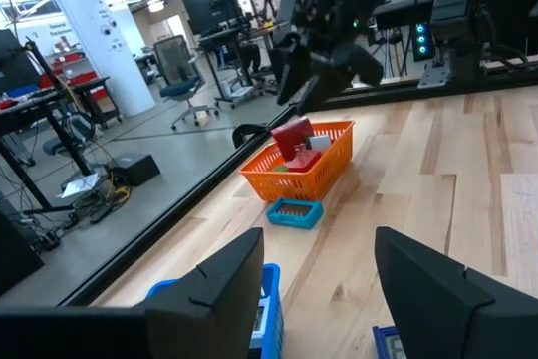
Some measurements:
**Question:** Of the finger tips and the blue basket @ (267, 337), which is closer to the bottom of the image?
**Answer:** The blue basket @ (267, 337).

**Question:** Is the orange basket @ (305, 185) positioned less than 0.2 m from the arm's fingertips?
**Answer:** Nope.

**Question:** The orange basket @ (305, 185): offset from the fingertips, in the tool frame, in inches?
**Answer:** 0.2 in to the right, 3.3 in down and 10.7 in forward.

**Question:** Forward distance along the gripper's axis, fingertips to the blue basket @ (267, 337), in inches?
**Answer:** Around 2.3 in.

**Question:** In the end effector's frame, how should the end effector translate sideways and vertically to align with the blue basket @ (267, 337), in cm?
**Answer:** 2.6 cm to the left and 10.4 cm down.

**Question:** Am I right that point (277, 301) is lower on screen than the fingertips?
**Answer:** Yep.

